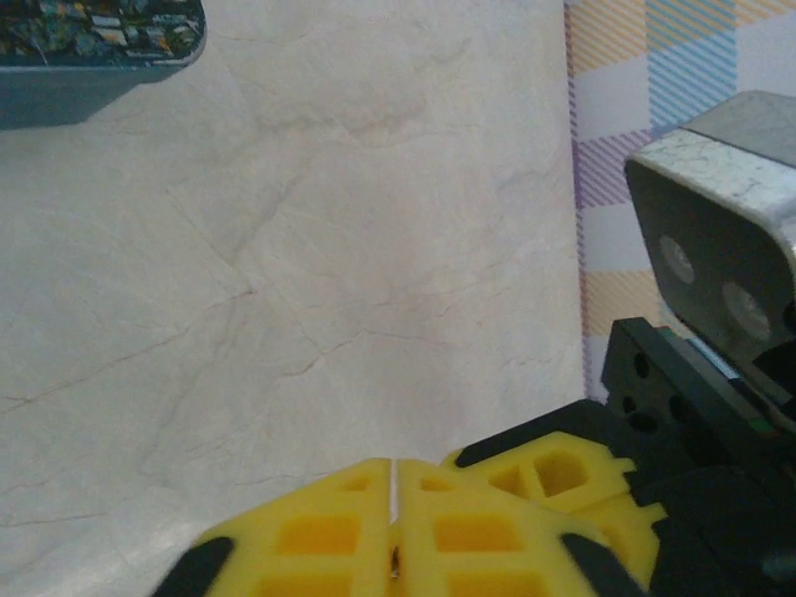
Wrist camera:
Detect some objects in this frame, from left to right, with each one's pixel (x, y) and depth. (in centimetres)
blue plastic container: [62, 61], 10.7 cm
checkered tablecloth: [639, 70], 60.0 cm

